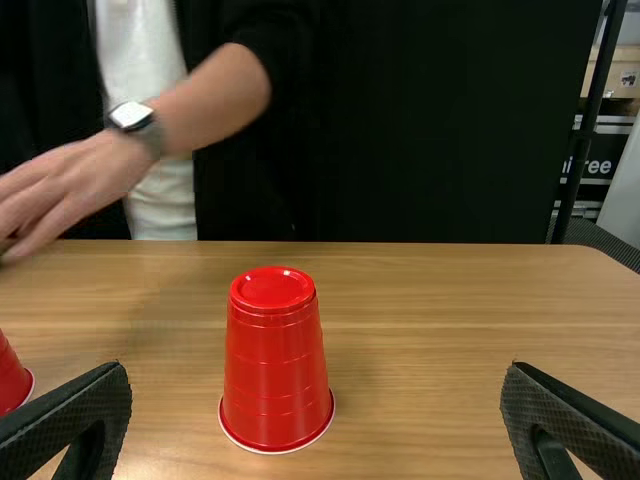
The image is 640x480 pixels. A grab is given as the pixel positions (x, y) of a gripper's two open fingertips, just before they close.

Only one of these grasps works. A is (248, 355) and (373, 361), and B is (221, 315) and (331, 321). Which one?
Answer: B

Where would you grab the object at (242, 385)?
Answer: [[211, 334], [334, 327]]

